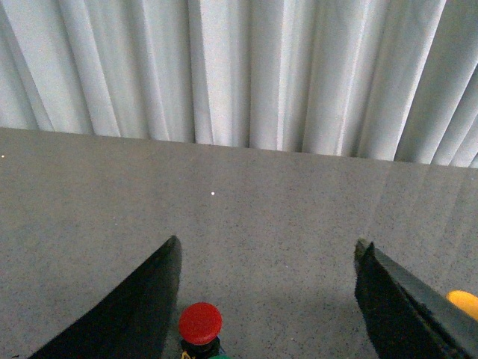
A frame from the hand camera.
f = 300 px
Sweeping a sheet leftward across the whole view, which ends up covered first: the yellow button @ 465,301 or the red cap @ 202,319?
the yellow button

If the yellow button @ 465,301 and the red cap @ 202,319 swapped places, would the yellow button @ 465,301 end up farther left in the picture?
yes

